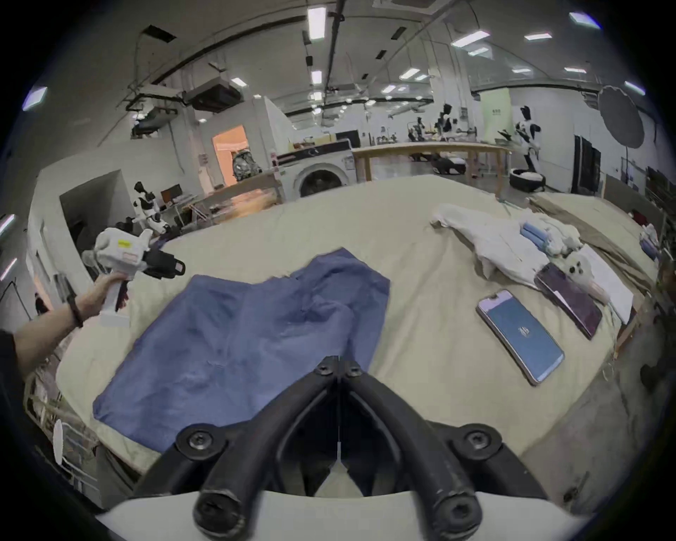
### Find the distance between the spot at pixel 459,164 and the camera. Give it in meters.
It's roughly 3.27 meters from the lens.

### Work out how far the spot at pixel 203,224 is from the camera's viewpoint. Give it in meters.
That's 4.04 meters.

### farther from camera: the spot at pixel 246,117 or the spot at pixel 459,392?
the spot at pixel 246,117

### Tell me the distance from the viewpoint to the spot at pixel 181,212. Give it in meters.
I'd say 4.22 meters.

### How far into the scene is the spot at pixel 455,157, counting from the camera? Give it in meters.
Around 3.30 meters.

### i need the depth for the spot at pixel 381,330
Give it in meters.
Looks like 0.24 meters.

